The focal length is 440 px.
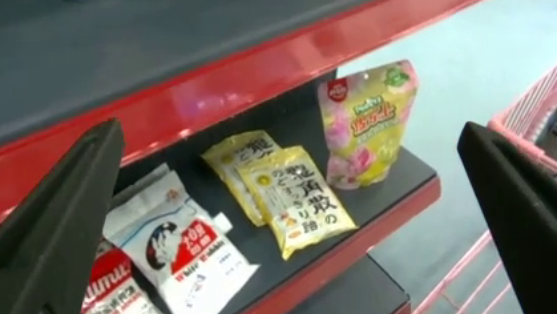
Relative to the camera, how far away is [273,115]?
2.812 ft

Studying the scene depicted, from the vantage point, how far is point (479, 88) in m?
1.941

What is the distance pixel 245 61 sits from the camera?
0.313 m

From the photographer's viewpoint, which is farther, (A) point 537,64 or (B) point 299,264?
(A) point 537,64

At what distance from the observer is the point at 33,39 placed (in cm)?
32.5

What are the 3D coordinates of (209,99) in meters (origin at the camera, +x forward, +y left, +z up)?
(0.306, 0.050, 0.041)

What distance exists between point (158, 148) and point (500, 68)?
2.123 metres

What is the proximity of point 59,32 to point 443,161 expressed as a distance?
145.4 centimetres

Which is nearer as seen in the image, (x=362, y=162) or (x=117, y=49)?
(x=117, y=49)

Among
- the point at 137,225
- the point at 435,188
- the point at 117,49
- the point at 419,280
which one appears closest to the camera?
the point at 117,49

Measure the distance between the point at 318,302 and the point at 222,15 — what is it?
80.0 cm

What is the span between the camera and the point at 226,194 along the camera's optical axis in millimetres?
734

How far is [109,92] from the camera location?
0.272 m

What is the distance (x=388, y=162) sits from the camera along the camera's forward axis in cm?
75.6

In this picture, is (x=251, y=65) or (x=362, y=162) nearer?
(x=251, y=65)

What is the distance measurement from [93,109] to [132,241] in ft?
1.274

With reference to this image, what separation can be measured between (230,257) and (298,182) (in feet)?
0.578

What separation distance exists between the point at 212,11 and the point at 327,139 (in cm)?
37.6

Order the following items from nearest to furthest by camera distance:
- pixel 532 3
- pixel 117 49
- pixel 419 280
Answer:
pixel 117 49 < pixel 419 280 < pixel 532 3

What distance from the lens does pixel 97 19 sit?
345 millimetres

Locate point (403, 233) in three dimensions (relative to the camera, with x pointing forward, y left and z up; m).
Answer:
(1.243, -0.352, -0.219)

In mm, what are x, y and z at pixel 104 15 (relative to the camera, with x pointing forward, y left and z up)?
(348, 143, 116)

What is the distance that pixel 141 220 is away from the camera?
25.03 inches
